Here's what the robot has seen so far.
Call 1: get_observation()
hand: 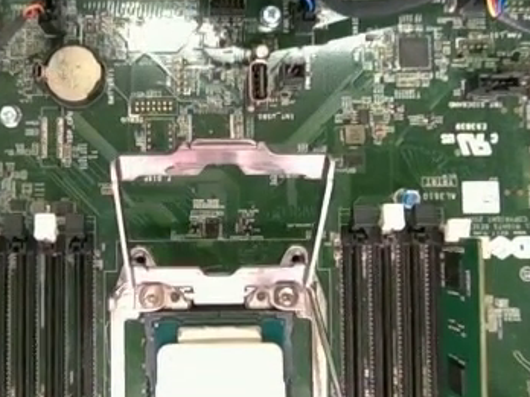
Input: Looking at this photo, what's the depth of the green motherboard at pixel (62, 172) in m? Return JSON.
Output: {"result_m": 0.209}
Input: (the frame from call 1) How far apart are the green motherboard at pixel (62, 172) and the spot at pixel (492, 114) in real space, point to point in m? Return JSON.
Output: {"result_m": 0.156}
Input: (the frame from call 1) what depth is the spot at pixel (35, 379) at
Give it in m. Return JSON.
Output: {"result_m": 0.203}
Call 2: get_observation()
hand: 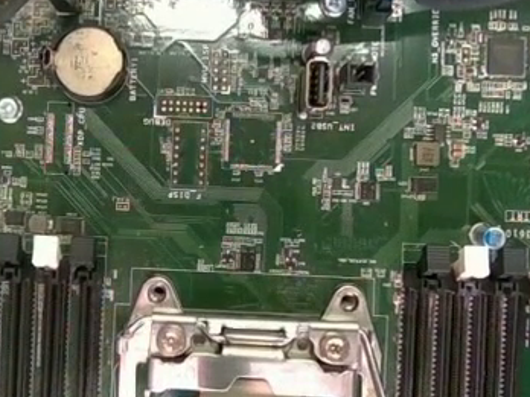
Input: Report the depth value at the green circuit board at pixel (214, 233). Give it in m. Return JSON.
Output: {"result_m": 0.177}
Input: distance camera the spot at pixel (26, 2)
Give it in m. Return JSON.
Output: {"result_m": 0.156}
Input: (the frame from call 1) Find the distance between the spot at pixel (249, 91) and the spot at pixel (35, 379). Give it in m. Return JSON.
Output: {"result_m": 0.125}
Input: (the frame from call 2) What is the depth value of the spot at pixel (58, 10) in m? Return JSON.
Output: {"result_m": 0.172}
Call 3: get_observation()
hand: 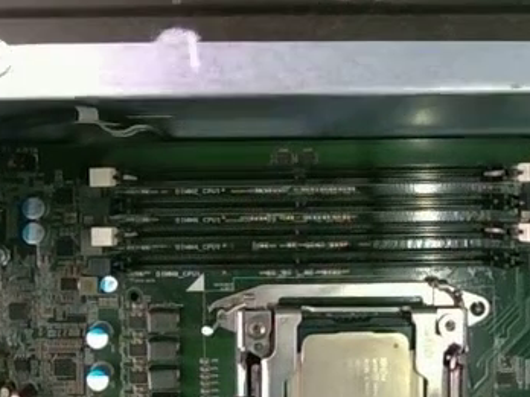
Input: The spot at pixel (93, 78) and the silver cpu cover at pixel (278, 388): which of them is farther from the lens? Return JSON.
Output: {"result": "silver cpu cover at pixel (278, 388)"}
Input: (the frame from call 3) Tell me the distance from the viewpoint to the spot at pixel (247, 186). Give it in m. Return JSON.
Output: {"result_m": 0.221}
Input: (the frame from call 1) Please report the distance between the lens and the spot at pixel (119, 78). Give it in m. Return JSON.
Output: {"result_m": 0.213}
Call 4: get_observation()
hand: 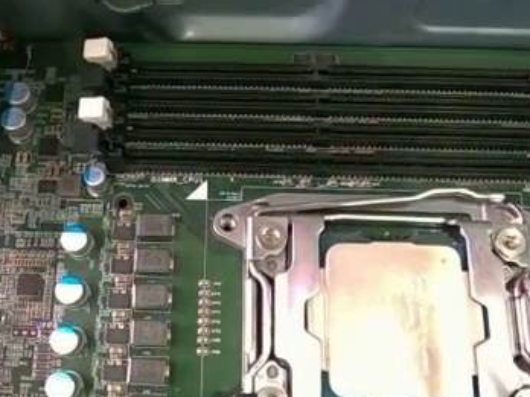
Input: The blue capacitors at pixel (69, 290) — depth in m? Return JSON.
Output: {"result_m": 0.164}
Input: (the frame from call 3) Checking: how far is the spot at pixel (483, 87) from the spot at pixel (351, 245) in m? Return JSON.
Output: {"result_m": 0.152}
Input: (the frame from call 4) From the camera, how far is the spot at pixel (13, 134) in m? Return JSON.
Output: {"result_m": 0.180}
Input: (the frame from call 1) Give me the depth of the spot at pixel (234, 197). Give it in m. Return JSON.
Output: {"result_m": 0.216}
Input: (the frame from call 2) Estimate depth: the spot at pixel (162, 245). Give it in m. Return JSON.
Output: {"result_m": 0.176}
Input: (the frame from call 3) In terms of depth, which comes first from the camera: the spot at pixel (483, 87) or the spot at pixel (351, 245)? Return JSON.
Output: {"result": "spot at pixel (483, 87)"}
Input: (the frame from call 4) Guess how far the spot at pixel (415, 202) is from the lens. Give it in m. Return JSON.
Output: {"result_m": 0.188}
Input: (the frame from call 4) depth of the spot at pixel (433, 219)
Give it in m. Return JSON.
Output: {"result_m": 0.184}
